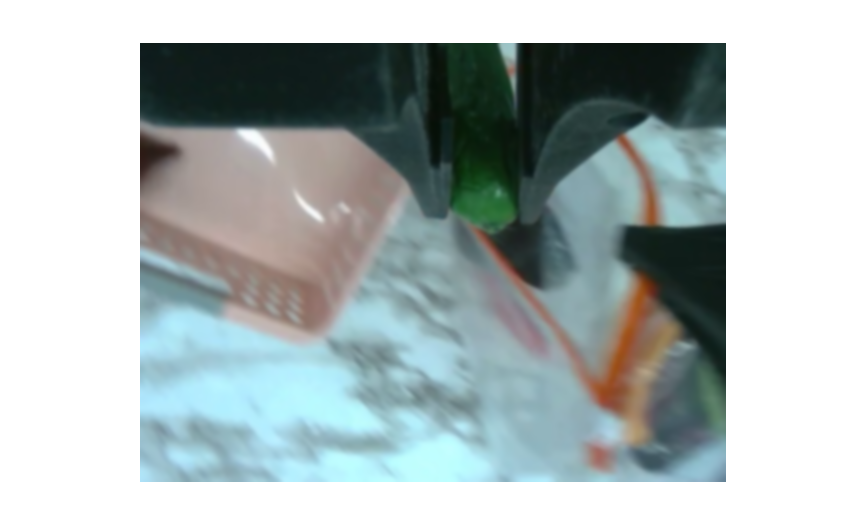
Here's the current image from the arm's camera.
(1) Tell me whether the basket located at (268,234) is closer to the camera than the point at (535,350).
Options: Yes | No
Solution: Yes
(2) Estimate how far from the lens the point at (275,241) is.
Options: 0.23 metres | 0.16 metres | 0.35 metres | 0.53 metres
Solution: 0.35 metres
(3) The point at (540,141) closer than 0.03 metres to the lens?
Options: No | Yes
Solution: No
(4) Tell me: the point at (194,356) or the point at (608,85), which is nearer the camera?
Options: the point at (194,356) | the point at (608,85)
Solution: the point at (608,85)
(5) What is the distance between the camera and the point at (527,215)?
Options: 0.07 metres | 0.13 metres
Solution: 0.13 metres
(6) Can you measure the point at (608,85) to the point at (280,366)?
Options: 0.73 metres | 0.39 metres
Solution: 0.39 metres
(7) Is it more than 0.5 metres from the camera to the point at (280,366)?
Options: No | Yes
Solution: No
